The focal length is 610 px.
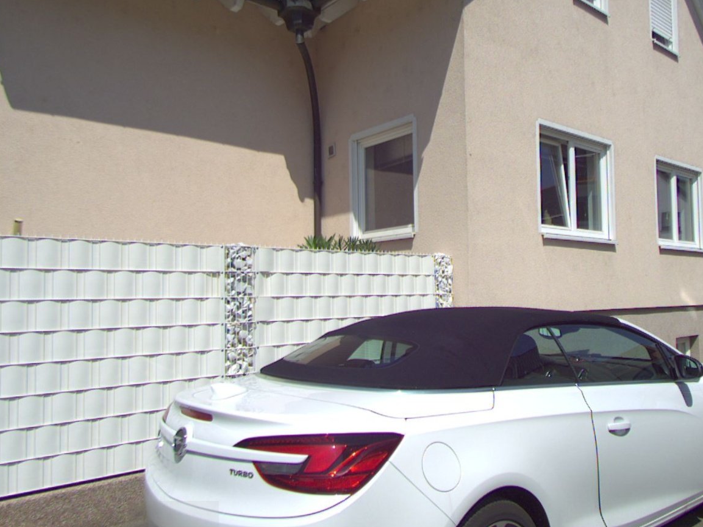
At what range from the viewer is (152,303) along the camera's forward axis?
4.57 metres

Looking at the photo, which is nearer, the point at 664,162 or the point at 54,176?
the point at 54,176

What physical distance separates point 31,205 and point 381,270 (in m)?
3.73

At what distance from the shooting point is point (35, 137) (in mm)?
6486

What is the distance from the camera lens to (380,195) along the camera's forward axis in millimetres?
9536

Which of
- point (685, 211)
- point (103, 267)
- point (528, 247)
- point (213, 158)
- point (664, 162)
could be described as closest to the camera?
point (103, 267)

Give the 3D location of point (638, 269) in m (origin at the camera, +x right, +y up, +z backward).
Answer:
(4.22, -0.09, -8.79)

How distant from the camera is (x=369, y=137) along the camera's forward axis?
7975mm

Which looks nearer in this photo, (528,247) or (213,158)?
(528,247)

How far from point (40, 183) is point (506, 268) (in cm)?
514

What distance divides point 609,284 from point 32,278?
23.0 ft

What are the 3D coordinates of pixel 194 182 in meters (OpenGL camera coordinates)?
(-1.94, 0.97, -7.57)

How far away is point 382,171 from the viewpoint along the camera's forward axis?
11.2m

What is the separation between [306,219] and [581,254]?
12.3 feet

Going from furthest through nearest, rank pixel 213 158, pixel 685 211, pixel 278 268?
pixel 685 211, pixel 213 158, pixel 278 268

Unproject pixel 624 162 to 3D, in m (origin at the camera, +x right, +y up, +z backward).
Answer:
(3.95, 1.40, -8.66)

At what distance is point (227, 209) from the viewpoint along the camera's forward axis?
7.81 meters

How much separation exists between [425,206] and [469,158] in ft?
2.64

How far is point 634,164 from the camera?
8875 millimetres

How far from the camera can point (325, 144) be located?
339 inches

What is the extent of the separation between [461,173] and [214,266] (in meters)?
3.03

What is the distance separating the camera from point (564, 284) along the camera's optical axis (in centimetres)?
757

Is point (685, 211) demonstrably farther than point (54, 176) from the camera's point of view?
Yes
